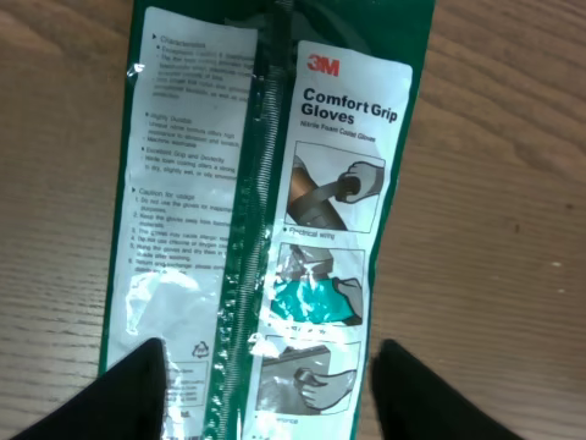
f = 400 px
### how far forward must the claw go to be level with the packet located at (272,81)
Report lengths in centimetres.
12.0 centimetres

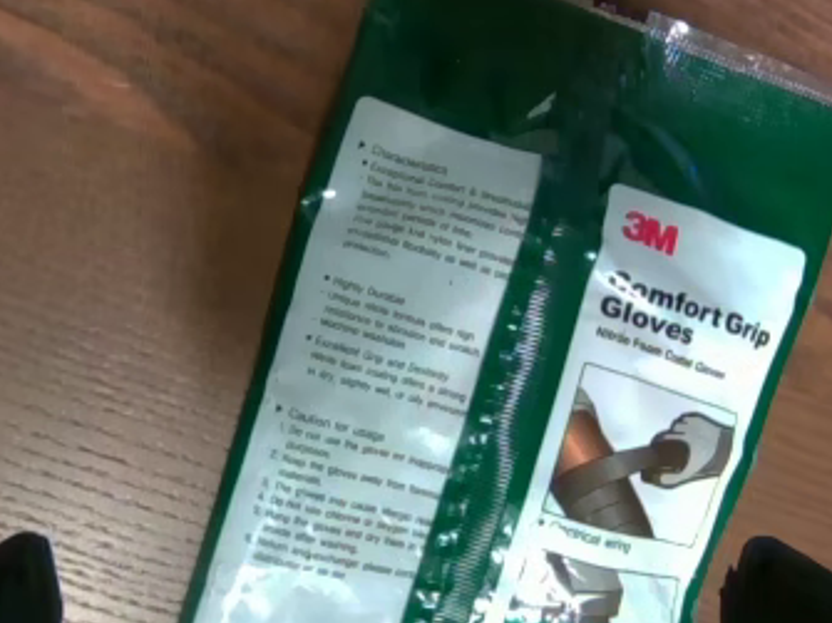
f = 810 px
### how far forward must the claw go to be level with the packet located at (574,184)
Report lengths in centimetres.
12.8 centimetres

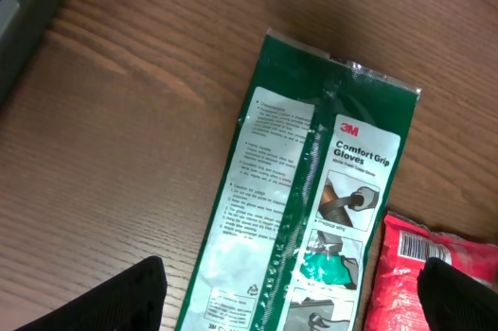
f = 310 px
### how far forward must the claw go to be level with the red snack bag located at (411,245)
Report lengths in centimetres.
12.1 centimetres

